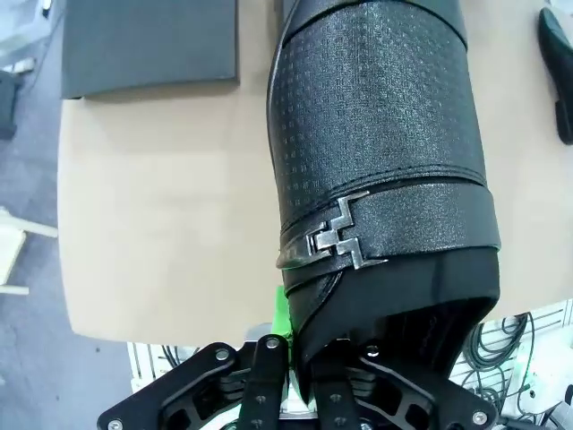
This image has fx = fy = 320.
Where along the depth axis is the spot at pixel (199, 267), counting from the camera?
Depth: 37.8 cm.
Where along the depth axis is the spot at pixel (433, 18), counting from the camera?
Depth: 8.9 cm.
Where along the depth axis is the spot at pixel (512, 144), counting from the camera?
Depth: 39.7 cm.
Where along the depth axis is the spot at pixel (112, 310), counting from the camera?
Depth: 37.3 cm.
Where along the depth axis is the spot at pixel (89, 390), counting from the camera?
Depth: 124.8 cm.
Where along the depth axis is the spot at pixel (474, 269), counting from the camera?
Depth: 7.9 cm.
